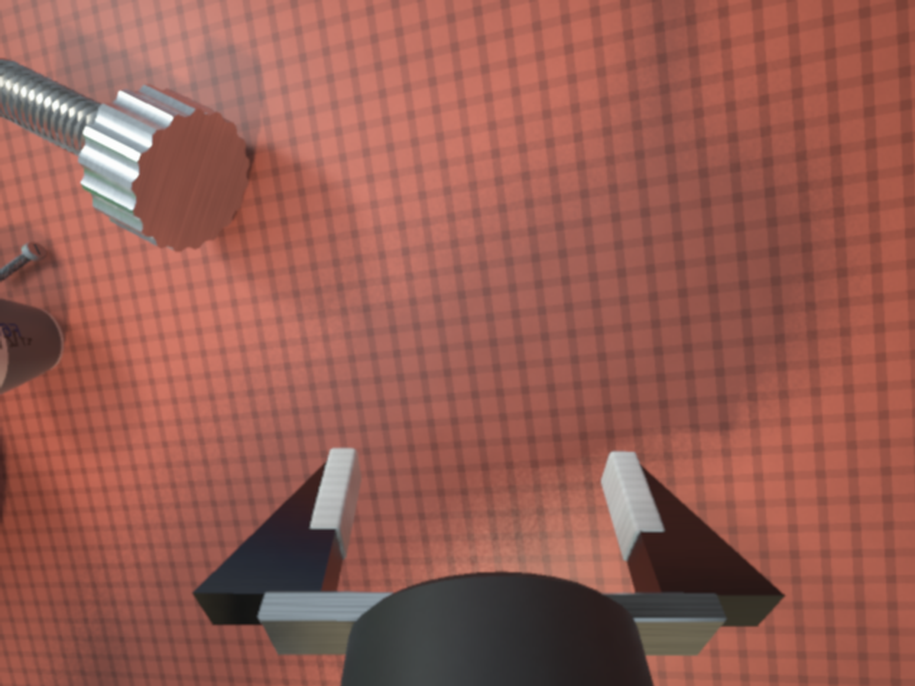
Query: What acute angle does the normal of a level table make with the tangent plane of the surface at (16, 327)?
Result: 15°
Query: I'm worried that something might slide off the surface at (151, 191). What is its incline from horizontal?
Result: 90°
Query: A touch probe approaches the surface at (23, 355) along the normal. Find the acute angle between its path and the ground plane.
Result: 15°
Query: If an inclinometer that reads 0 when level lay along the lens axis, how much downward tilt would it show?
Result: 76°
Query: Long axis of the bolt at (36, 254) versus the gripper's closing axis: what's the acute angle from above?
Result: 28°
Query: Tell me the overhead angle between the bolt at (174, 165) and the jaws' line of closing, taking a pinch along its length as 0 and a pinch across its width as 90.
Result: 25°
